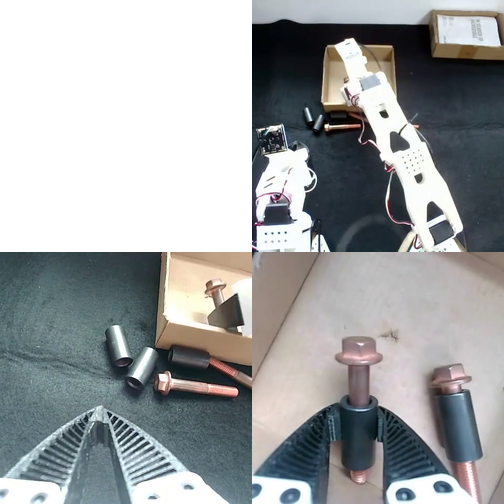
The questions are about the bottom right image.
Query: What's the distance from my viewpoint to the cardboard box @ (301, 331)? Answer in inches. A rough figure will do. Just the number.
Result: 6
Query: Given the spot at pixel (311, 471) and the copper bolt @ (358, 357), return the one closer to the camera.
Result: spot at pixel (311, 471)
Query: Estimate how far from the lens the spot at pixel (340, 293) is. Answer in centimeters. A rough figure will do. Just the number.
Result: 15
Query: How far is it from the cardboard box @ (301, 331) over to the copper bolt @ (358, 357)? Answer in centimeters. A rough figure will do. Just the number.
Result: 6
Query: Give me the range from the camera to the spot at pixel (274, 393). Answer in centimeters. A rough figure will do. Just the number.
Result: 15
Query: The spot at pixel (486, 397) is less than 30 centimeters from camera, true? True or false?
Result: True
